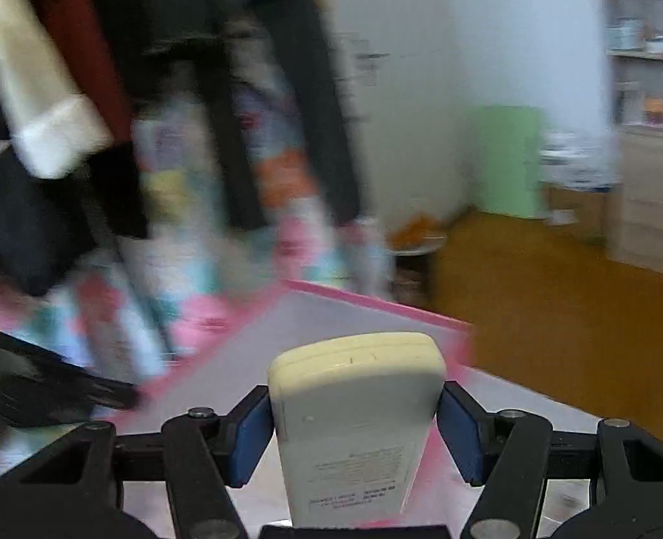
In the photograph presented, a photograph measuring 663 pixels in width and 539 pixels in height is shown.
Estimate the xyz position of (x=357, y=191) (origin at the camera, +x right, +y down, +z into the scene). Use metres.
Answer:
(0.057, -0.172, 1.041)

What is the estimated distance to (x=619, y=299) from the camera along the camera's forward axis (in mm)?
1637

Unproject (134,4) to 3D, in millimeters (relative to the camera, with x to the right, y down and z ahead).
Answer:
(-376, -506, 751)

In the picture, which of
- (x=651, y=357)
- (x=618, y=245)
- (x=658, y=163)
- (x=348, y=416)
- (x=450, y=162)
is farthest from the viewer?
(x=450, y=162)

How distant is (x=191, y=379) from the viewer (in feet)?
1.400

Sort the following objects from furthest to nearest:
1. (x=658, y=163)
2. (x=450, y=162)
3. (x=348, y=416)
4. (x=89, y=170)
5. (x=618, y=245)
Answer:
(x=450, y=162) → (x=618, y=245) → (x=658, y=163) → (x=89, y=170) → (x=348, y=416)

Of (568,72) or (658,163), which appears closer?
(658,163)

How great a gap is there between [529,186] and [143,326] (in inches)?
80.01

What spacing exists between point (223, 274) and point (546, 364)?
107.3cm

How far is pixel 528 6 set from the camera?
185.2cm

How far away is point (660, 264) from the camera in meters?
1.700

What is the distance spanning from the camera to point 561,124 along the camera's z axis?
2046 mm

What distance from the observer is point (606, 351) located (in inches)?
55.71

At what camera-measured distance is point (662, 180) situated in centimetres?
155.7

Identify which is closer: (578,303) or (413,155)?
(578,303)

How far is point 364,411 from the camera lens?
0.127 metres

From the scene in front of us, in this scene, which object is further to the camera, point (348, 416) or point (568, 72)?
point (568, 72)

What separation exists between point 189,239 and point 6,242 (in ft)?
1.408

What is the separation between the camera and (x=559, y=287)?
179.0 centimetres

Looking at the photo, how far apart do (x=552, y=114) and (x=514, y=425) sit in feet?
7.739

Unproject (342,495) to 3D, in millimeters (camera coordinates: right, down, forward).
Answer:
(3, 75, 146)

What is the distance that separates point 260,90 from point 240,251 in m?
0.397

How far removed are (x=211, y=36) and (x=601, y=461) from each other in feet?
3.329
